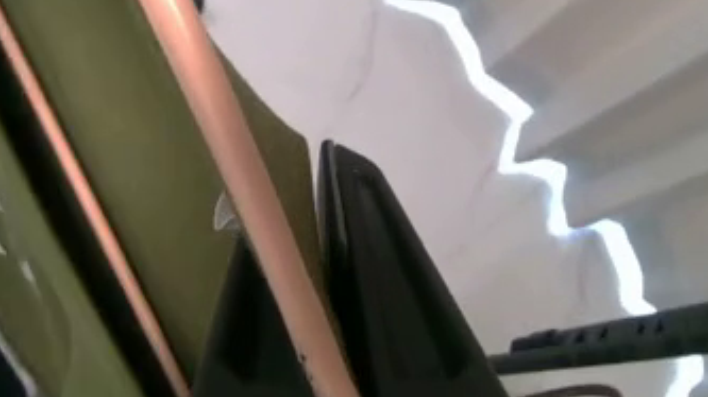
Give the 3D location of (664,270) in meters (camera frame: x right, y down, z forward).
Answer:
(0.593, 0.139, 1.429)

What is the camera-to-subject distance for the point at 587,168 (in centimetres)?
141.9

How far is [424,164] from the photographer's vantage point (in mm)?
1377

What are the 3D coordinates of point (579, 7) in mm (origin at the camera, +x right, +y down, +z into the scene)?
(392, -340, 1273)

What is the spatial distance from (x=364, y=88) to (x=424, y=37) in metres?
0.197

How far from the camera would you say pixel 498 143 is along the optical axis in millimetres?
1468

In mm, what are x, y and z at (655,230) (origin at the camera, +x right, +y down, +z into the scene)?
(570, 60, 1409)

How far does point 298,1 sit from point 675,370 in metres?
1.051

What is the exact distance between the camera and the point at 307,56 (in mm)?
1339

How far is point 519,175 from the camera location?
146.3cm

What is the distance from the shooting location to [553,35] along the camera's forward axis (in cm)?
134.2

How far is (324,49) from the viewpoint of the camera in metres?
1.359

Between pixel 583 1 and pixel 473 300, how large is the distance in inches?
22.49

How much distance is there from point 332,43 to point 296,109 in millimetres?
173

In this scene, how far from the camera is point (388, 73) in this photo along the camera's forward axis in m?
1.406

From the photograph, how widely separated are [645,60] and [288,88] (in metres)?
0.613

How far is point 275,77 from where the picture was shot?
129.3 cm

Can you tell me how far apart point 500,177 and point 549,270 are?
0.679ft
